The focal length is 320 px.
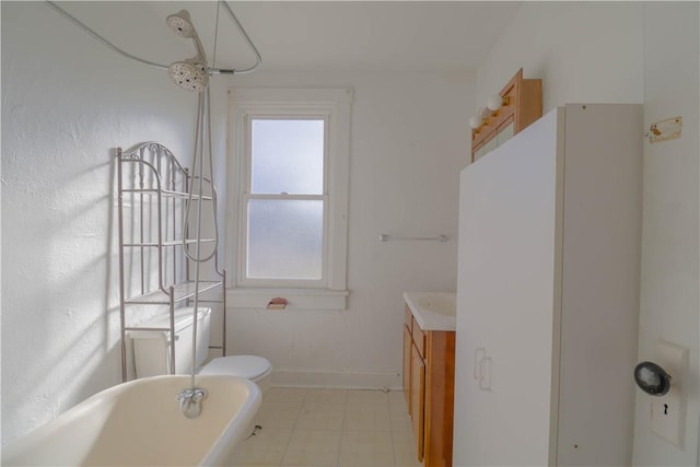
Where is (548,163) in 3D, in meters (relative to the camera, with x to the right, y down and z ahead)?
(0.44, -0.16, 0.72)

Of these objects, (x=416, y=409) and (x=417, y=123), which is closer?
(x=416, y=409)

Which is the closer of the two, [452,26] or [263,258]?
[452,26]

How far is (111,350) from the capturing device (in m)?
1.51

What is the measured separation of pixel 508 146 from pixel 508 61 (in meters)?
1.27

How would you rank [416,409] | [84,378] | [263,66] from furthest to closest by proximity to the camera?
[263,66] → [416,409] → [84,378]

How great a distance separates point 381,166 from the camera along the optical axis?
7.96 ft

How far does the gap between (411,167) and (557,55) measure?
1.16m

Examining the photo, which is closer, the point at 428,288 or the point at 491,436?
the point at 491,436

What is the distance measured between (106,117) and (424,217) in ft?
6.42

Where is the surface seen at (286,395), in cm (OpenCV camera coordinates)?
(-47, 119, 238)

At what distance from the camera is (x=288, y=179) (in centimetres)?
254

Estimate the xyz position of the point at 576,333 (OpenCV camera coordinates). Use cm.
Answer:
(50, 22, 70)

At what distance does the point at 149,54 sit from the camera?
5.74 ft

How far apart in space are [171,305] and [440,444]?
1.40 meters

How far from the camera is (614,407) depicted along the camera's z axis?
2.33 ft

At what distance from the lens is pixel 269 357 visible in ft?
8.15

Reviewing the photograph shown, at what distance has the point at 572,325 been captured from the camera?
70 centimetres

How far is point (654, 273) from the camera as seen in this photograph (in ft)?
2.25

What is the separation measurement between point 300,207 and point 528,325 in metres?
1.97

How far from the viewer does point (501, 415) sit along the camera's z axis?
0.92 meters

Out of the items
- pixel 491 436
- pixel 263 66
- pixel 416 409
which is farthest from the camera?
pixel 263 66

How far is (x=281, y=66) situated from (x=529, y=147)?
2.09m
